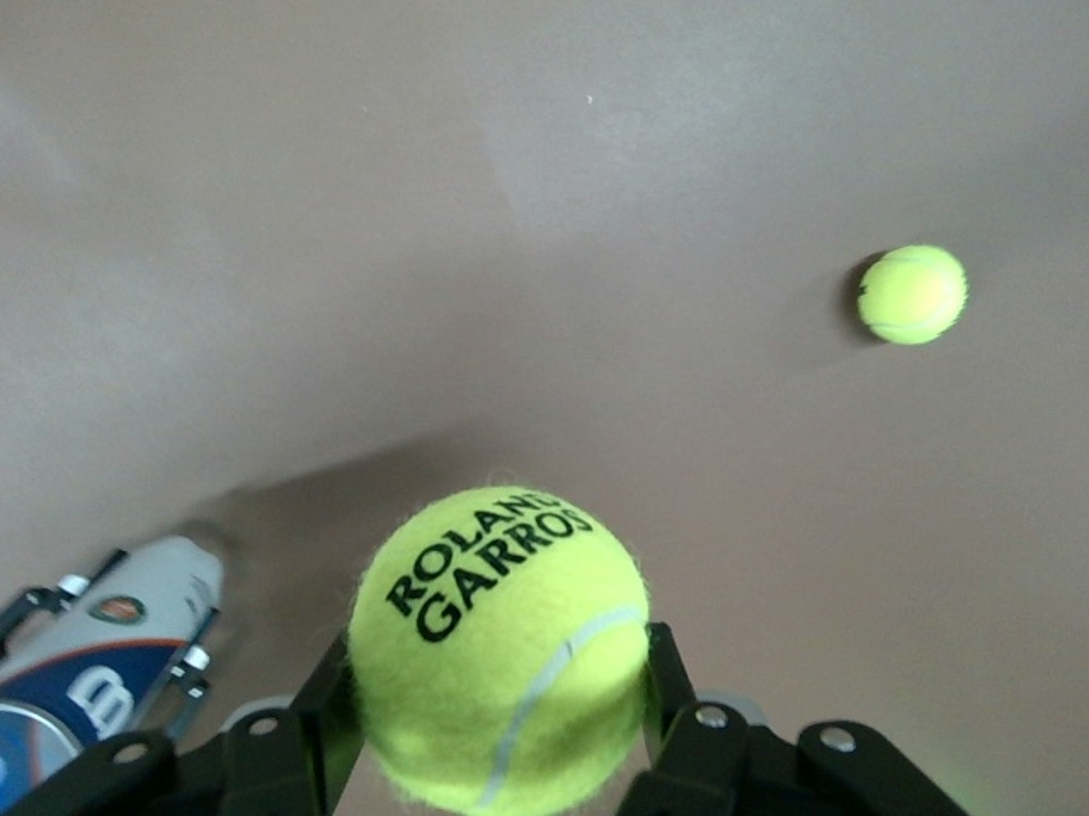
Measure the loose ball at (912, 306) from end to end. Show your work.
True span ≈ 6.8 cm
Edge pixels: (912, 245), (912, 345)
Span in the image = 345 - 245 = 100 px
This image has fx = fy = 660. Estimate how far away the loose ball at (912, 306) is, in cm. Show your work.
Distance from the camera = focal length * true span / span in the image = 660 * 6.8 / 100 = 44.9 cm
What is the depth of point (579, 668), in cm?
12.3
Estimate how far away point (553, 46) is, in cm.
43.8
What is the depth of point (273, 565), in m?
0.546
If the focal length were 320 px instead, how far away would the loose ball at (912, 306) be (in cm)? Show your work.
Distance from the camera = focal length * true span / span in the image = 320 * 6.8 / 100 = 21.8 cm
